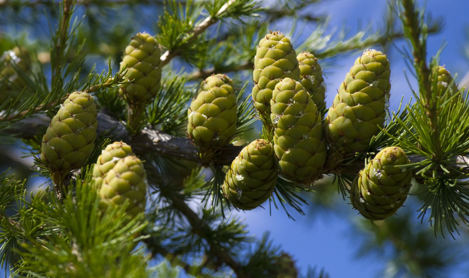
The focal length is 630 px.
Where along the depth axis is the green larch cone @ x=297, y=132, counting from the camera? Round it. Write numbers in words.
Twenty centimetres
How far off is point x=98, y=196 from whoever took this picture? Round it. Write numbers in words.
Eighteen centimetres
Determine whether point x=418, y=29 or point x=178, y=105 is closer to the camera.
Point x=418, y=29
